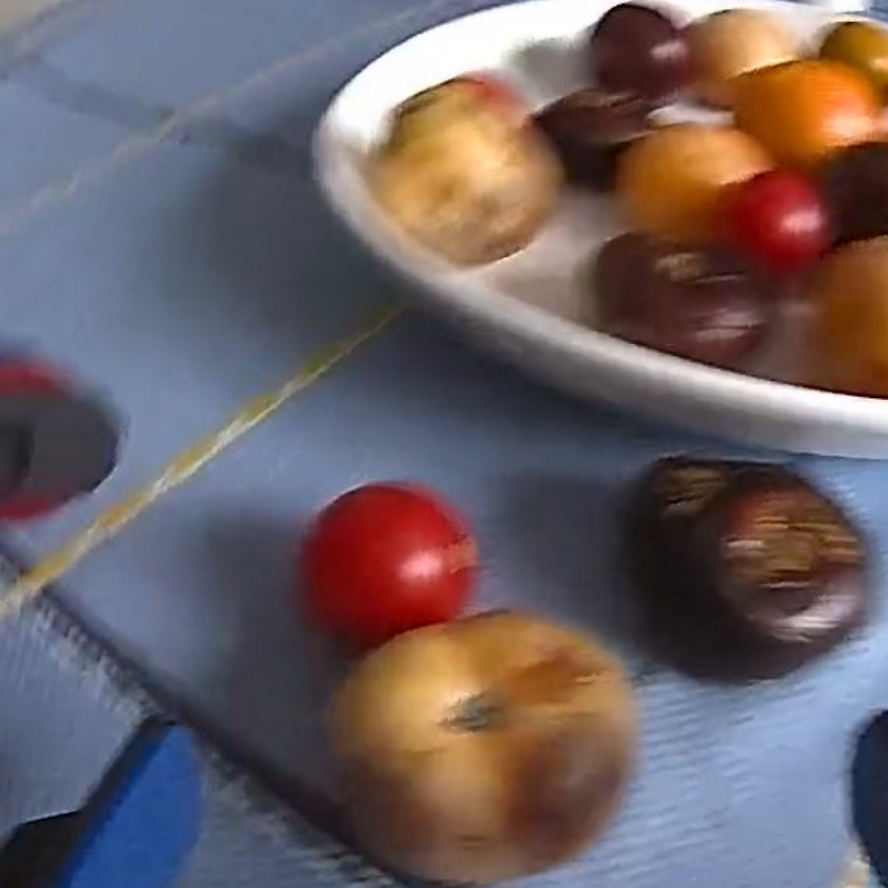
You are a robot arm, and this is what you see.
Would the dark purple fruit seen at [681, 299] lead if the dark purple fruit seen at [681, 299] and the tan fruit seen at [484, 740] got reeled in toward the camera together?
No
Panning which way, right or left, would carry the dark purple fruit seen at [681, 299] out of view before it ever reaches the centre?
Left
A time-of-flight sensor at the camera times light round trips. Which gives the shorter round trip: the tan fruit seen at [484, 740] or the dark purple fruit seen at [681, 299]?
The tan fruit
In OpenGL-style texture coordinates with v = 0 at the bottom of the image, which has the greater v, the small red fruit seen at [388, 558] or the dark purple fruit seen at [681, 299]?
The dark purple fruit
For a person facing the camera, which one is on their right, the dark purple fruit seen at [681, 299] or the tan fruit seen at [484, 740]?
The tan fruit
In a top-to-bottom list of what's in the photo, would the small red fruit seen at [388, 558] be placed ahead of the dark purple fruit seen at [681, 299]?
No
